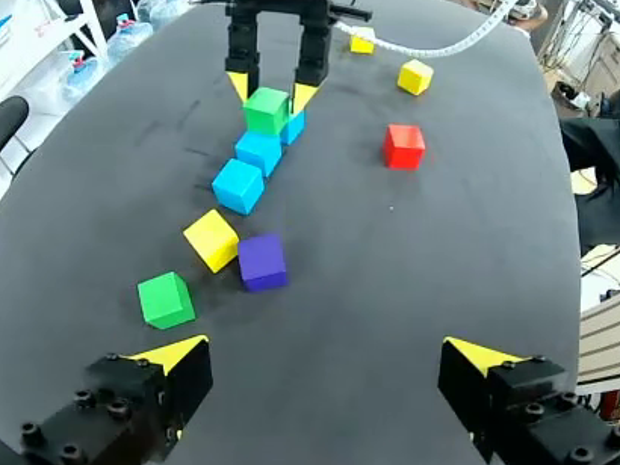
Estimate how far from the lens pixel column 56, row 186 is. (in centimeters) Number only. 28
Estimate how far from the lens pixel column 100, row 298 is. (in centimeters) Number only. 23
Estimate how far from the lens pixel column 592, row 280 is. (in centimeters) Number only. 102
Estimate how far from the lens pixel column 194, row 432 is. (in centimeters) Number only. 18
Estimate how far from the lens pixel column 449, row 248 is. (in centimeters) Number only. 25
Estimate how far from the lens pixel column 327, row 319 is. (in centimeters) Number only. 23
